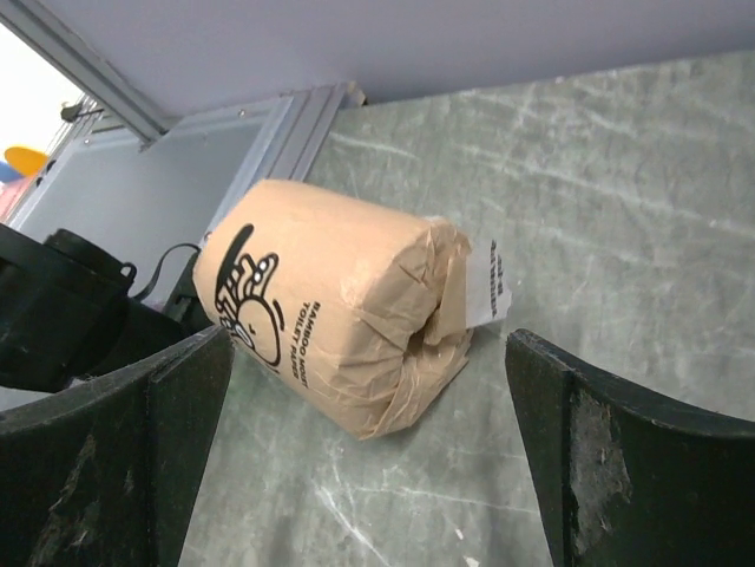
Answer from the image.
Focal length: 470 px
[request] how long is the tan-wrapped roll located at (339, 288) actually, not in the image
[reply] 14.1 cm
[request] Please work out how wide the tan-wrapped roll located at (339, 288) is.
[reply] 9.4 cm
